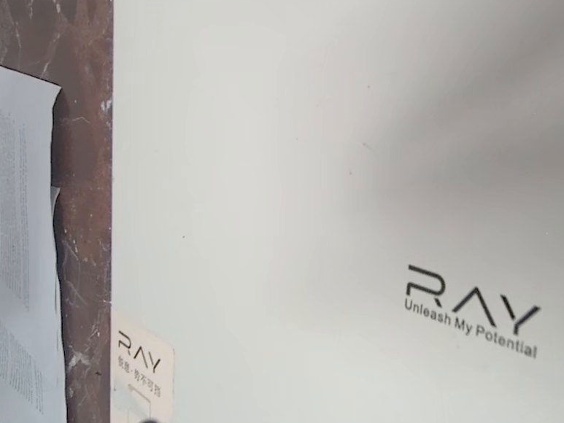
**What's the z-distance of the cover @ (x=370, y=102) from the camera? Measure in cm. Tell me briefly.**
Estimated at 15.3 cm.

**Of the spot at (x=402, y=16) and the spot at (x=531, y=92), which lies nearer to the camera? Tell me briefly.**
Looks like the spot at (x=531, y=92).

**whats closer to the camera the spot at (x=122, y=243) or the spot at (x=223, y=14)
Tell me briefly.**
Should be the spot at (x=223, y=14).

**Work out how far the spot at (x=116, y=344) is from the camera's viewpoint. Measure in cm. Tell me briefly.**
It's 30.7 cm away.

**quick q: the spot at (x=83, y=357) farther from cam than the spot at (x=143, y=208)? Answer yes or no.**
Yes.

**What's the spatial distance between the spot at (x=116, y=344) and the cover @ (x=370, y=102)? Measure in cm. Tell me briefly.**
Just about 21.4 cm.

